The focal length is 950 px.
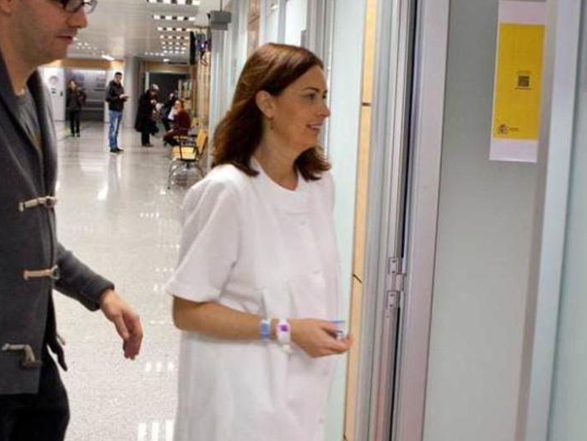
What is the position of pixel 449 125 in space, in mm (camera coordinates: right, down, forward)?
(452, -276, 2758)

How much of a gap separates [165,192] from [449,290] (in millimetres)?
11943

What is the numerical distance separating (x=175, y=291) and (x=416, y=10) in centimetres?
119

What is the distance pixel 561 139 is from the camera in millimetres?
1292

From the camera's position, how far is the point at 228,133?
2200mm

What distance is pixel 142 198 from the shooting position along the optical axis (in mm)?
13412

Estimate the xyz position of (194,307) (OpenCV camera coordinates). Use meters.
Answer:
(-0.22, 0.19, 2.07)

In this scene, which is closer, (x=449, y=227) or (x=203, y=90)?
(x=449, y=227)

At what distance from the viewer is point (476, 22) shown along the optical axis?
2.73 meters

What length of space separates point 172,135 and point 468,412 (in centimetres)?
1591

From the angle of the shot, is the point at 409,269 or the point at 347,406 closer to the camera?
the point at 409,269

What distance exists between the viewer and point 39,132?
1877mm

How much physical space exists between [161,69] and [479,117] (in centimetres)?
5104

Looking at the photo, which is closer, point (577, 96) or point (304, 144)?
point (577, 96)

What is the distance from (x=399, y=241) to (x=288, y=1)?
2995 millimetres

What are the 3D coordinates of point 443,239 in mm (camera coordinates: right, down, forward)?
(442, 56, 2803)

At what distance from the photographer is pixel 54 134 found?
6.18ft

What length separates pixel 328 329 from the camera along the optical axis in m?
2.02

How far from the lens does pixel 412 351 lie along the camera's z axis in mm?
2848

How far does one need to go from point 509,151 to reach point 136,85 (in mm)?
42839

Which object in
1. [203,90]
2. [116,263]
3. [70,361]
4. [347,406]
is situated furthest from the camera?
[203,90]

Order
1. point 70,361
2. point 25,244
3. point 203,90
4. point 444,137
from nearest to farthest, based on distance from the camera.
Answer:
point 25,244
point 444,137
point 70,361
point 203,90

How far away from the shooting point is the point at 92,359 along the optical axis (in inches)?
216
